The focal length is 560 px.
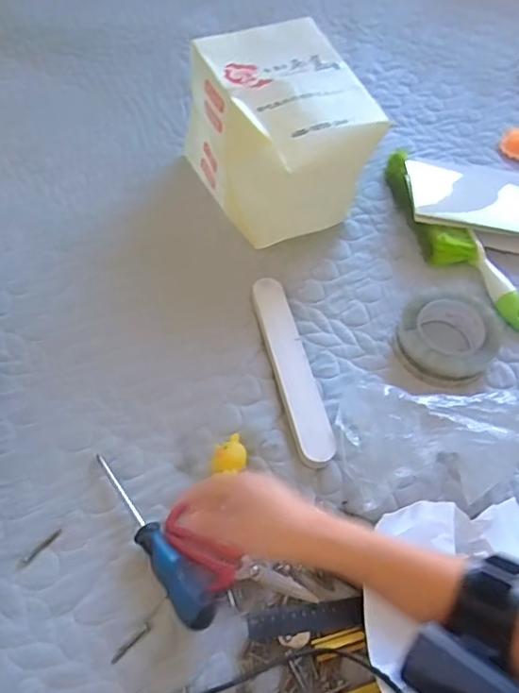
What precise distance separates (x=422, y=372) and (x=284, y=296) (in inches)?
7.62

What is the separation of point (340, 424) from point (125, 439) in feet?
0.78

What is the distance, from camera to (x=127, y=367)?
67.4 cm

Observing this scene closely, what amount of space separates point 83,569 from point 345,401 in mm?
330

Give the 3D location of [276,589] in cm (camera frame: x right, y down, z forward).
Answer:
(1.7, 23.5, 53.8)

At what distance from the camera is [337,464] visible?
609mm

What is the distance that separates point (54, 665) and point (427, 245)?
2.160 feet

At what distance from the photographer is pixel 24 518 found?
559mm

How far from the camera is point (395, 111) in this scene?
0.95m

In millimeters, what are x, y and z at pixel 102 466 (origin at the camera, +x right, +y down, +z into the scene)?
(-166, 127, 587)

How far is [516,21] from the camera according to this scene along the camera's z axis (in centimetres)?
113.8

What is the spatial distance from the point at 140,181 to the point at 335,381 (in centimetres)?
42.8

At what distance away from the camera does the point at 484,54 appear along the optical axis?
3.525 feet

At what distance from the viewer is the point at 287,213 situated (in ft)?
2.27

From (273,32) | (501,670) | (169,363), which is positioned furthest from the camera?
(273,32)

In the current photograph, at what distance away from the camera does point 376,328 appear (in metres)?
0.72

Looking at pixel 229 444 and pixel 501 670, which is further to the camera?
pixel 229 444

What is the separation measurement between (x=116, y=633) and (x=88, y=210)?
1.808 feet

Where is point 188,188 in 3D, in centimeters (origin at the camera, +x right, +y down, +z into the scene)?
(-10.6, -23.4, 82.3)

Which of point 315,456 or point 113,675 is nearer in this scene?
point 113,675

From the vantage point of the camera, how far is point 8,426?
2.032 feet

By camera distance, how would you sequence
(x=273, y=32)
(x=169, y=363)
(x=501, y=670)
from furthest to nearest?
(x=273, y=32)
(x=169, y=363)
(x=501, y=670)

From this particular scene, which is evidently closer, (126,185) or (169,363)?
(169,363)
